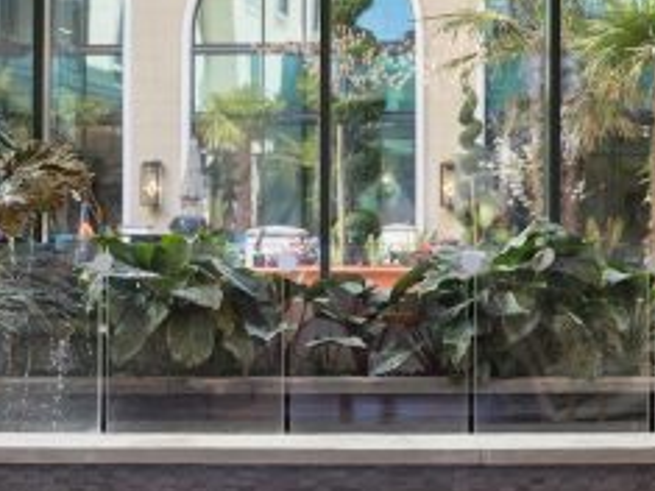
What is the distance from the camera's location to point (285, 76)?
25.0 feet

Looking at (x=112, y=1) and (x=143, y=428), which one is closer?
(x=143, y=428)

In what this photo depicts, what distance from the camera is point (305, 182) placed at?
25.0 ft

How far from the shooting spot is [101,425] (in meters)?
5.34

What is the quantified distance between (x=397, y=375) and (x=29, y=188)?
176 centimetres

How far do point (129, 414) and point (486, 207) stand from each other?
276 centimetres

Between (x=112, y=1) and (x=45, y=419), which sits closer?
(x=45, y=419)

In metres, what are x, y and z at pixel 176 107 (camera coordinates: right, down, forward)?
(-0.75, -0.69, 7.68)

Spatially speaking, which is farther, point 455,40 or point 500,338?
point 455,40

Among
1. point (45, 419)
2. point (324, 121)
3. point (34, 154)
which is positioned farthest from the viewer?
point (324, 121)

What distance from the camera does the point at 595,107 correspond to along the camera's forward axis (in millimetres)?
7565

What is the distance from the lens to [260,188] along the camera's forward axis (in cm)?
763

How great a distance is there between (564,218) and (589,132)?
0.45 metres

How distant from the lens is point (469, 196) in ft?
24.9

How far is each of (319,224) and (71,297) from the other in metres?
2.33

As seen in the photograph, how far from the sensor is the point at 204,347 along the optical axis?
549cm

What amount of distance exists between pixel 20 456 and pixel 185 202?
2.77 m

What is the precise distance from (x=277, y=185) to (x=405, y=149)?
0.66 metres

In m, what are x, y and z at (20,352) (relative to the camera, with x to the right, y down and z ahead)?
(-1.06, 0.37, 5.43)

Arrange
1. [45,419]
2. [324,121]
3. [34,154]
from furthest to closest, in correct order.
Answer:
1. [324,121]
2. [34,154]
3. [45,419]

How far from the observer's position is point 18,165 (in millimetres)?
6368

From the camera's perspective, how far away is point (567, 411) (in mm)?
5334

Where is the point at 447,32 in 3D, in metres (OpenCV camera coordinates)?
(0.60, -1.07, 7.60)
